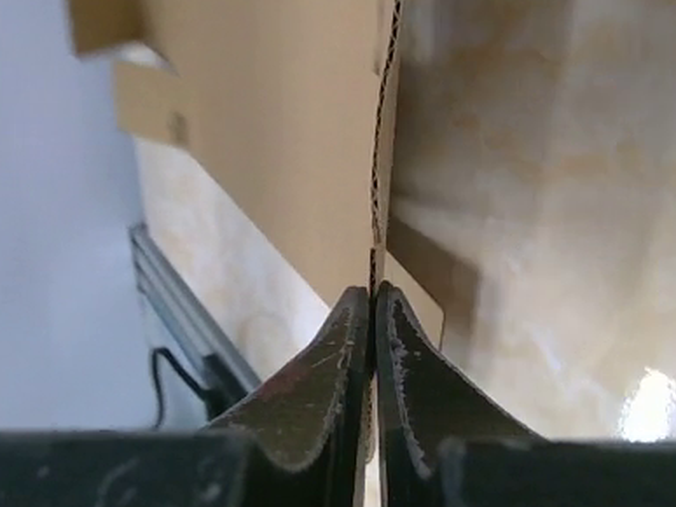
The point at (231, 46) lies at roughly 14 inches from the camera.
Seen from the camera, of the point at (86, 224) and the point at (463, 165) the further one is the point at (86, 224).
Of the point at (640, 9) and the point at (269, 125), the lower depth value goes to the point at (640, 9).
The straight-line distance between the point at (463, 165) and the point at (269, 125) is 6 inches.
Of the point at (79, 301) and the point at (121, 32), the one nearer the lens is the point at (121, 32).
